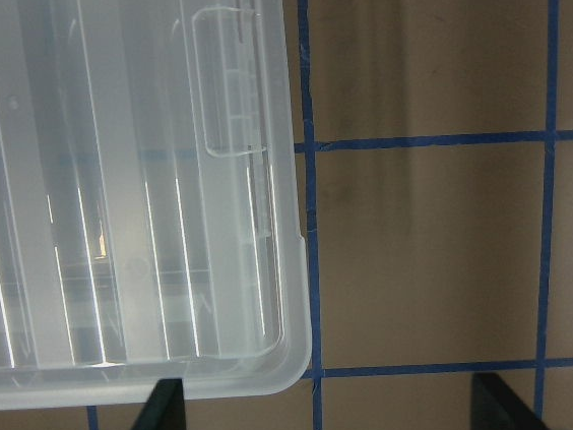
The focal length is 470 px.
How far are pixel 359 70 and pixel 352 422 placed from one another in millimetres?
372

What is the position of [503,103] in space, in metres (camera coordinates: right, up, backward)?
(0.212, 0.109, -0.460)

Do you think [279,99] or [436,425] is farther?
[436,425]

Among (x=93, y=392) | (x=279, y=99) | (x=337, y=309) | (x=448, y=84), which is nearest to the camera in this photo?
(x=279, y=99)

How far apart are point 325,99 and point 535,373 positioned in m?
0.368

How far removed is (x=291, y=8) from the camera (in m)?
0.448

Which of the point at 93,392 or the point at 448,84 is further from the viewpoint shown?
the point at 448,84

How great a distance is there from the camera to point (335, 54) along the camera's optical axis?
455mm

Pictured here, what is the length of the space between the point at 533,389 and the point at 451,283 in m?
0.154

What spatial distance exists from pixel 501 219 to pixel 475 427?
37.8cm

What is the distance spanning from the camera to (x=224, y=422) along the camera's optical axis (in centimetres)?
51.8

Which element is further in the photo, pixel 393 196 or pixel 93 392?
pixel 393 196

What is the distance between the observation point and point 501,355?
502 mm

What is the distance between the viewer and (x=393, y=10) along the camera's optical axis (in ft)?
1.470

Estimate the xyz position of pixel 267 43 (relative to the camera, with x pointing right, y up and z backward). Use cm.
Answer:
(-1.1, 10.1, -27.9)

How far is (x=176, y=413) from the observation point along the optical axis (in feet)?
0.446

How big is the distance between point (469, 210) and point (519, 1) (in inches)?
8.03

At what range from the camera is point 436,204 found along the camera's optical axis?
18.77 inches

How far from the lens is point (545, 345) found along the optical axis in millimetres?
499

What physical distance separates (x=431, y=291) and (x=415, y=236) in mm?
62

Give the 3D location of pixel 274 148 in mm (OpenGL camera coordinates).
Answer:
(-7, 40, -283)

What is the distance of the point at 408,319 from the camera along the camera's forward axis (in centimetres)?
49.7

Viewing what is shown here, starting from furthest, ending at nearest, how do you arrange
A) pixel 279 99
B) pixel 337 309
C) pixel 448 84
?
pixel 337 309
pixel 448 84
pixel 279 99
